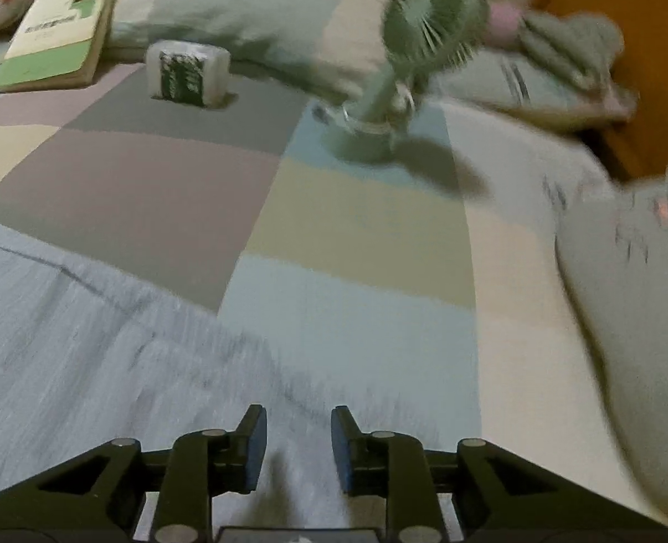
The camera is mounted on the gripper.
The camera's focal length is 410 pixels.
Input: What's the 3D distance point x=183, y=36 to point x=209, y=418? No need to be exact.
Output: 19 inches
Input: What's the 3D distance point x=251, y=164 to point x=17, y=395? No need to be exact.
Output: 10 inches
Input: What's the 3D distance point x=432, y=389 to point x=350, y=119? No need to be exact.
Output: 11 inches
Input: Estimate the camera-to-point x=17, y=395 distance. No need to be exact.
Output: 7 inches
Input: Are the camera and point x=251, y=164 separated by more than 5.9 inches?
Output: yes
